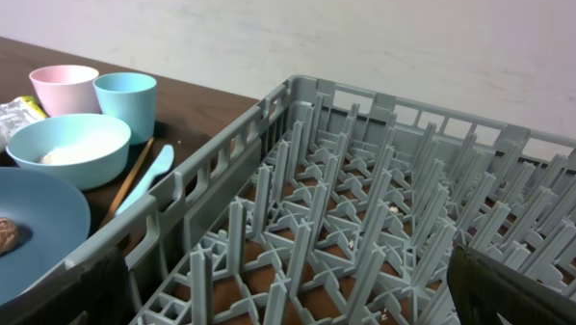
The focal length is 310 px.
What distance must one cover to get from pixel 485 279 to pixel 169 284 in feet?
0.80

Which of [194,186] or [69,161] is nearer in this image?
[194,186]

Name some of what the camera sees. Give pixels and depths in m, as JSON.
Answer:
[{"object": "plate", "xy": [32, 218], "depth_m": 0.297}]

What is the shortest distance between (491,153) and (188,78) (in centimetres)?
58.8

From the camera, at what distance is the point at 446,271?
90mm

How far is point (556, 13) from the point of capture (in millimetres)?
452

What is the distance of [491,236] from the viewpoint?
294mm

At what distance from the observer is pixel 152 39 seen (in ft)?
2.16

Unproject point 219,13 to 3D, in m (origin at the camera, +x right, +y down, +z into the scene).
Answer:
(-0.131, -0.284, 0.591)

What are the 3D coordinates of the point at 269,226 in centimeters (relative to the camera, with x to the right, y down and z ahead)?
(-1.9, 6.6, 32.8)

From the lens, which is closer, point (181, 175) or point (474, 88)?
point (181, 175)

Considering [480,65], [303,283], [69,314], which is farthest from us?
[480,65]

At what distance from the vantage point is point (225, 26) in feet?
1.97

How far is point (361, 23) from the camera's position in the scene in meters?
0.53

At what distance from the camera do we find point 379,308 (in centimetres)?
26.7

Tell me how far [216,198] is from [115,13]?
571 millimetres

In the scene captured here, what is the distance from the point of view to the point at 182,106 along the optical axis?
1.881 ft

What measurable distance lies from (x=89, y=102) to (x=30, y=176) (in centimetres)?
15.1
